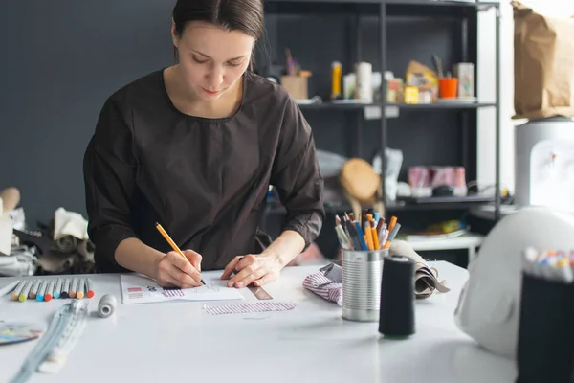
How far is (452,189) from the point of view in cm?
394

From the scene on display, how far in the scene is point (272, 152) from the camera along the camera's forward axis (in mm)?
1922

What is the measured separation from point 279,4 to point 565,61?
1.48m

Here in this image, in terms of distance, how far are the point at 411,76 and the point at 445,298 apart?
8.67ft

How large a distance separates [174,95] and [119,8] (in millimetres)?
2137

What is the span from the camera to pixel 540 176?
3545 mm

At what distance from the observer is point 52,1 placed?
3.74m

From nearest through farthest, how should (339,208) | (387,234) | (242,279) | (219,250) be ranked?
(387,234) < (242,279) < (219,250) < (339,208)

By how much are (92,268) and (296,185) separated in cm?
127

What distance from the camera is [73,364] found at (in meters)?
1.04

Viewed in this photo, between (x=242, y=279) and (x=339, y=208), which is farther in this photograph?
(x=339, y=208)

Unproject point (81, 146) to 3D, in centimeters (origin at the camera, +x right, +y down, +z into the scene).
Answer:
(-110, -24, 380)

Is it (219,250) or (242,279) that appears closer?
(242,279)

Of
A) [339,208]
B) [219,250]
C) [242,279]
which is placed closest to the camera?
[242,279]

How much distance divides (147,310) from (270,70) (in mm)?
2508

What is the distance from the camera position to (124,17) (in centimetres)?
382

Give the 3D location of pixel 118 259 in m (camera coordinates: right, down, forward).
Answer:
(-0.42, 0.17, 1.76)

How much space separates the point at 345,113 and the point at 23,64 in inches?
70.0

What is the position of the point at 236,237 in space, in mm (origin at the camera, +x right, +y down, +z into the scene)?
(-136, 126, 1928)

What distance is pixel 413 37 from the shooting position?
4.17m

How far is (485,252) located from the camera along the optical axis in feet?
3.57

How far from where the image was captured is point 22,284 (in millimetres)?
1574

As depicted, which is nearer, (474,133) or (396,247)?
(396,247)
